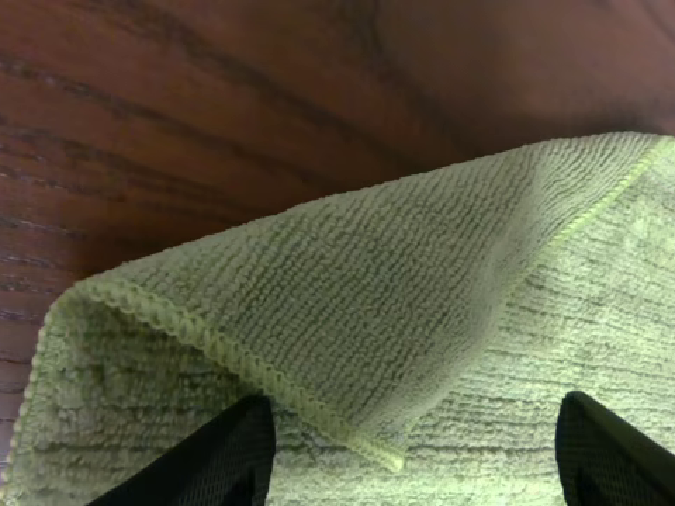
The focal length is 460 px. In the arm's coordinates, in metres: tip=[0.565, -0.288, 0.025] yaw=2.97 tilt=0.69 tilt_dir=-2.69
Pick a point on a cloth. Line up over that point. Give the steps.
Cloth: at (536, 273)
Going straight down, the gripper lands at: (374, 396)
Error right in the image ≈ 0.064 m
Error up in the image ≈ 0.024 m
Image right, in the arm's axes = (cos(yaw), sin(yaw)) = (cos(2.97), sin(2.97)) = (-0.985, 0.171)
Image up, in the arm's axes = (-sin(yaw), cos(yaw)) = (-0.171, -0.985)
Move = error right × image right + error up × image up = 0.064 × (-0.985, 0.171) + 0.024 × (-0.171, -0.985) = (-0.067, -0.013) m
Target = tip + move = (0.565, -0.288) + (-0.067, -0.013) = (0.498, -0.301) m
Distance to move = √((-0.067)² + (-0.013)²) = 0.068 m
Lined up before moving (within 0.02 m)? 0.068 ≥ 0.02, so no
